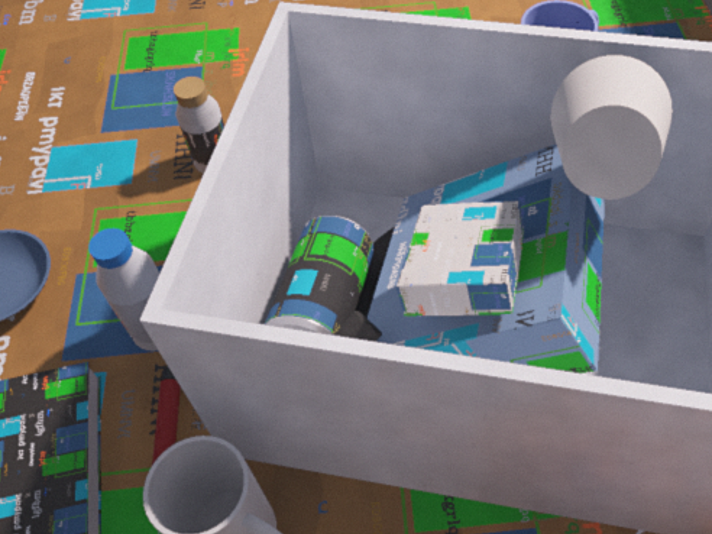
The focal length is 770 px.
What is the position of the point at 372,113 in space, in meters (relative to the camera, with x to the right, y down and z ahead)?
(0.015, -0.137, 0.687)

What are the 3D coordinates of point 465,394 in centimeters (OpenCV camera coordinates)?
(6.4, 7.5, 44.7)

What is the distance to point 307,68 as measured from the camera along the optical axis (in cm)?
66.0

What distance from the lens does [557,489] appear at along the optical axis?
54.3 cm

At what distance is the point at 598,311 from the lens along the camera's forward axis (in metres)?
0.542

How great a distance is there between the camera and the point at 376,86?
2.159ft

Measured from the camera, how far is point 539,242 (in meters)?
0.544

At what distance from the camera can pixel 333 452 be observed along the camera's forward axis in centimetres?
57.8

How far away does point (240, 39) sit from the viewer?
0.938m

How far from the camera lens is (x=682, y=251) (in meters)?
0.712

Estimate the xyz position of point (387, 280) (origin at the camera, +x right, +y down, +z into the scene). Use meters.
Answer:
(0.026, 0.011, 0.626)

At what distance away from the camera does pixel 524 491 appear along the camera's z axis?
1.838 feet

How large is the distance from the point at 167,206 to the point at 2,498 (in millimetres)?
317
